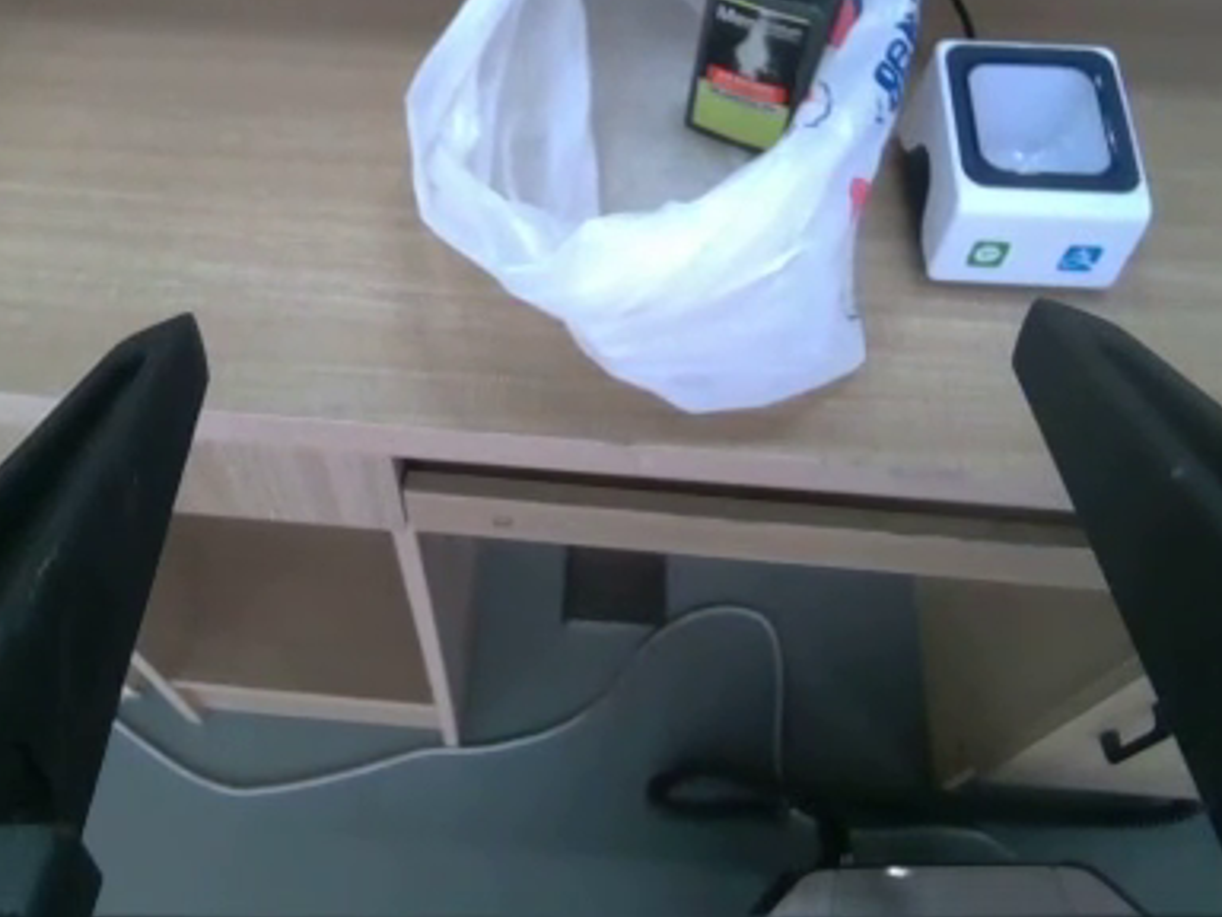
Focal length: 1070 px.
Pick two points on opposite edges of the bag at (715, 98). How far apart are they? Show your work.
Physical span ≈ 22.0 cm
Edges: (430, 53), (889, 126)
Span in the image = √((889 − 430)² + (126 − 53)²) = 465 px
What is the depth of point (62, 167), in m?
0.574
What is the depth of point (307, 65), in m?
0.621
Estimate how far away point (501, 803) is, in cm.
106.3
